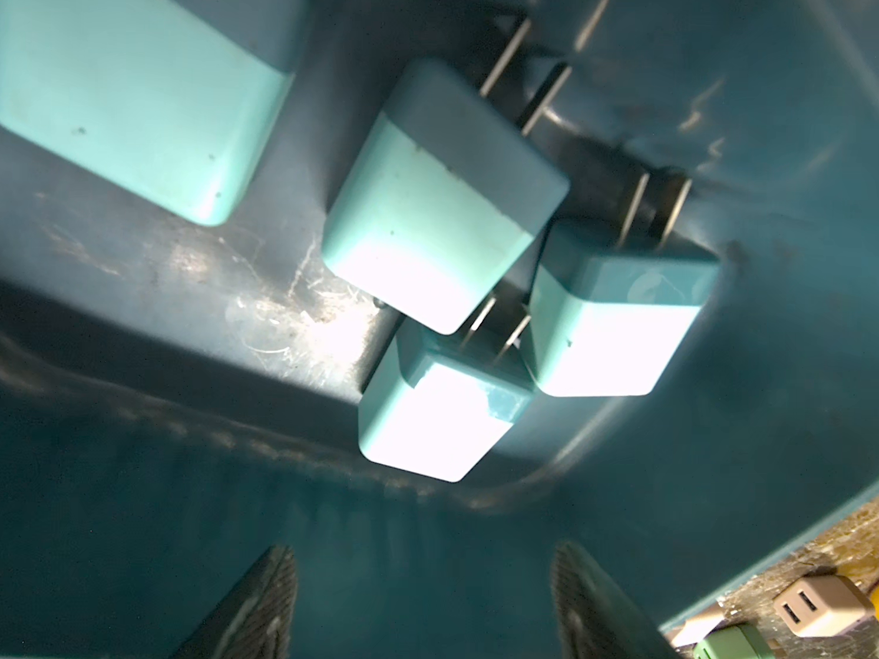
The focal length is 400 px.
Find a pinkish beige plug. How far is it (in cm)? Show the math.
Location: (822, 605)
Endpoints: (788, 625), (854, 585)
Size in pixels = sqrt((854 - 788)^2 + (625 - 585)^2) = 77 px
Physical size: about 5.7 cm
Distance = focal length * physical size / size in pixels = 400 * 5.7 / 77 = 29.6 cm
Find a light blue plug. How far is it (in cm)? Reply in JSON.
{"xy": [453, 192], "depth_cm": 8.2}
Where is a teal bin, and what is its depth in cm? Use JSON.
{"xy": [119, 364], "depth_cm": 12.1}
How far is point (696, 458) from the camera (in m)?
0.136
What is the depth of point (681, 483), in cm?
13.7
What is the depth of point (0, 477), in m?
0.100
